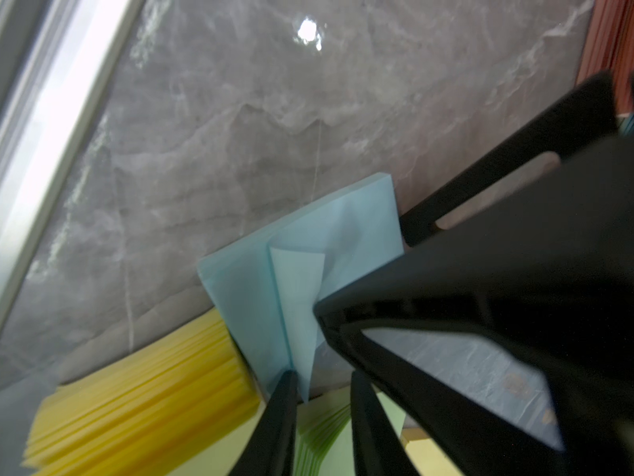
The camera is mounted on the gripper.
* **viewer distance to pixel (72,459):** 6.7 cm
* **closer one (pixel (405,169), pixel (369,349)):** pixel (369,349)
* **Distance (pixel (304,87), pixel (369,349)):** 8.0 cm
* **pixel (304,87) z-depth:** 9.0 cm
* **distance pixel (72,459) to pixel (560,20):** 25.8 cm
